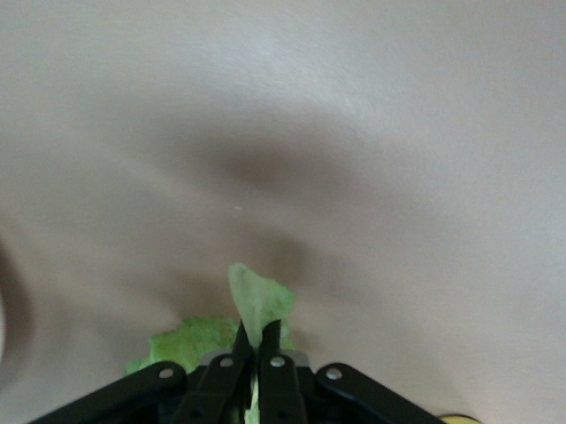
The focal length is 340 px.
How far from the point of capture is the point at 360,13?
6.83 inches

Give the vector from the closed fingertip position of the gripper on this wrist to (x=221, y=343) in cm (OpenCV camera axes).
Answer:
(-2.7, 1.8, 4.0)

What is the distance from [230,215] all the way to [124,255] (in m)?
0.072

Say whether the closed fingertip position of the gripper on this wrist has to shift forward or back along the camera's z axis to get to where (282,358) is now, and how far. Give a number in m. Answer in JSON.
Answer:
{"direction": "back", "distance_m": 0.044}

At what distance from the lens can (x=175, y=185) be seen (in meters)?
0.198

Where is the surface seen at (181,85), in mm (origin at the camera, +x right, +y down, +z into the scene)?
(-56, -69, 183)

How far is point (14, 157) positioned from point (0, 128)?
0.017 m

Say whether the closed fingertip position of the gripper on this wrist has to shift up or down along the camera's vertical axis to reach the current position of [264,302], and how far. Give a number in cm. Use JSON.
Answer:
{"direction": "up", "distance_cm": 1.9}

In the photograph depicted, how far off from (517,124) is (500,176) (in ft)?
0.096

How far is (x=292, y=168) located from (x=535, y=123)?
5.40 inches

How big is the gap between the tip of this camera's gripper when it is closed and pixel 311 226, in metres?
0.071

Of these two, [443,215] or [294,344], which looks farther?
[294,344]

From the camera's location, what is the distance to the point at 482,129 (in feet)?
0.620

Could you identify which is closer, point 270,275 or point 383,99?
point 383,99

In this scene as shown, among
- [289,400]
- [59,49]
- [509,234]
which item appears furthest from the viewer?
[509,234]

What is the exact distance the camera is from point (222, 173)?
0.645 feet

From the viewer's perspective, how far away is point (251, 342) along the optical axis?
0.137 meters

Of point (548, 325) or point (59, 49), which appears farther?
point (548, 325)

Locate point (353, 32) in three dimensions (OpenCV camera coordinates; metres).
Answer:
(0.035, -0.094, 0.176)

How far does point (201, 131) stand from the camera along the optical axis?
0.190 metres

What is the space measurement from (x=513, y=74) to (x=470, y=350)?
0.569 ft

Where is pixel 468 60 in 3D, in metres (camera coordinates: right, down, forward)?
(0.097, -0.081, 0.179)

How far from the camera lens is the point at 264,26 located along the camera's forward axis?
0.175 metres

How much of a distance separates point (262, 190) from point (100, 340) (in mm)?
151

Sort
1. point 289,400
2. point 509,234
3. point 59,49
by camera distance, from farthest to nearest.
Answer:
point 509,234, point 59,49, point 289,400

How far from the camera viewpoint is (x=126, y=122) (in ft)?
0.619

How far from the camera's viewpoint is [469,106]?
18.6 cm
